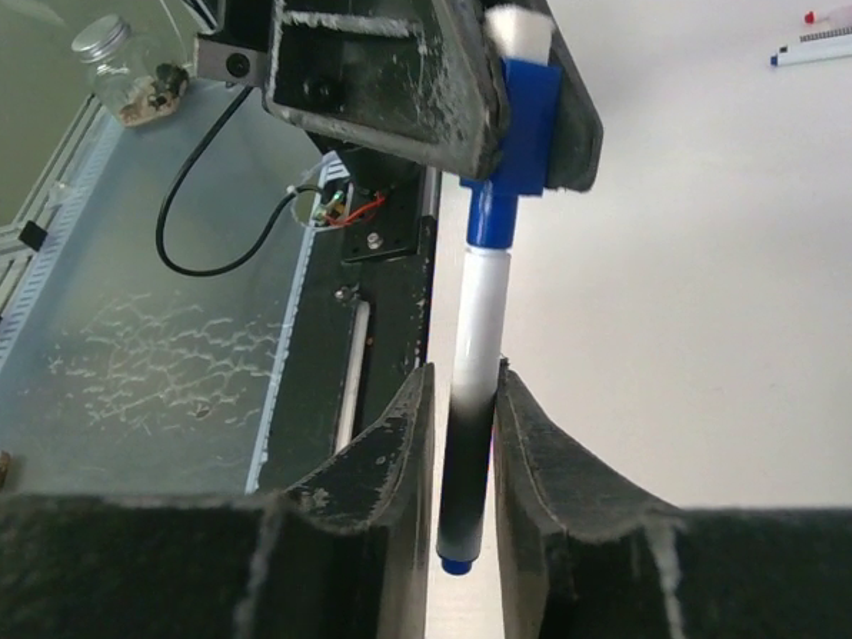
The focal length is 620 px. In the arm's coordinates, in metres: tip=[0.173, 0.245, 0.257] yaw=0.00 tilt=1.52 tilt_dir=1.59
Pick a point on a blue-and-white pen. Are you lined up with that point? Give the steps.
Blue-and-white pen: pixel (519, 30)
Going straight down, the gripper lands at: (602, 586)
Gap right in the picture ~ 0.031 m (as if seen from straight overhead; perspective puts the point's pixel left of the landing spot)
Gap up in the picture ~ 0.028 m
Picture right, in the arm's axes = (cos(yaw), sin(yaw)) = (cos(0.00), sin(0.00)) = (1.000, 0.000)
Picture up, in the arm's axes = (-sin(yaw), cos(yaw)) = (0.000, 1.000)
Move = gap right * picture right + gap up * picture up = 0.031 * (1.000, 0.000) + 0.028 * (0.000, 1.000) = (0.031, 0.028) m
New position = tip + move = (0.173, 0.245) + (0.031, 0.028) = (0.204, 0.273) m
Length of the move = sqrt(0.031**2 + 0.028**2) = 0.042 m
Lined up (within 0.02 m)? 0.042 >= 0.02, so no
